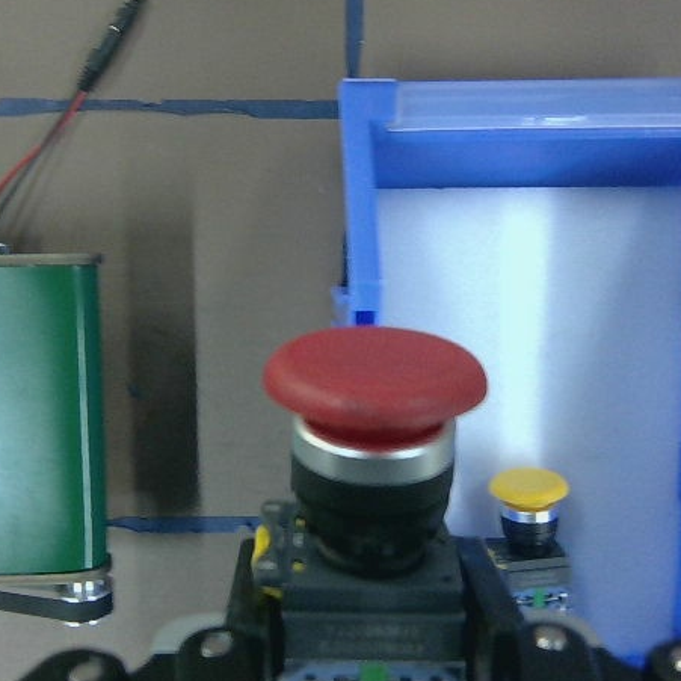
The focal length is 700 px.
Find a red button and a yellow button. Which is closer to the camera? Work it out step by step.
Red button: at (375, 388), depth ≈ 12.4 cm
Yellow button: at (529, 489), depth ≈ 35.3 cm
Comparison: 12.4 < 35.3
Closer: red button
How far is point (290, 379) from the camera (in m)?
0.130
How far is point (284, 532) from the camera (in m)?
0.142
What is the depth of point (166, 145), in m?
0.391
